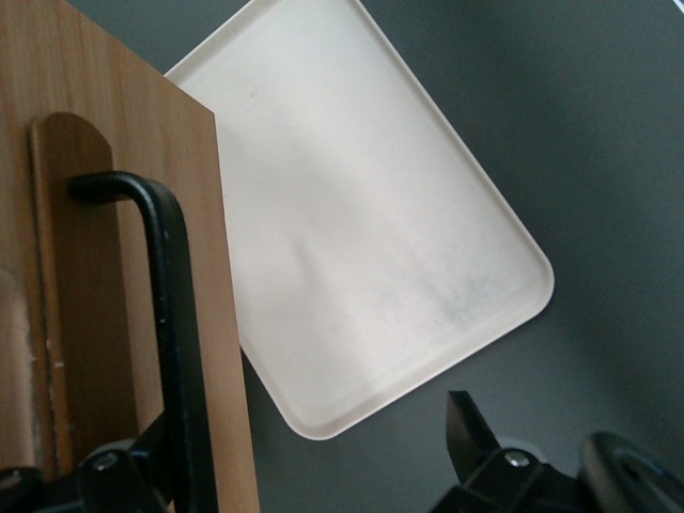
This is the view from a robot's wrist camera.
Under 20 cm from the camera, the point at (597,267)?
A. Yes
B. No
B.
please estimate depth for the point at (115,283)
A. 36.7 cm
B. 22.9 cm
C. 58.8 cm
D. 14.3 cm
D.
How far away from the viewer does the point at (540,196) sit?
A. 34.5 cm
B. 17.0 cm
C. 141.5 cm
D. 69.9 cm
A.
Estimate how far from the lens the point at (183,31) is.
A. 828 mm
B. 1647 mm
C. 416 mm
C.
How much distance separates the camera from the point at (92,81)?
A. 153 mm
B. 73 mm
A.
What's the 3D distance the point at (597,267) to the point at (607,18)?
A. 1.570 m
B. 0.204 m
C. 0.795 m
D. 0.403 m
B.
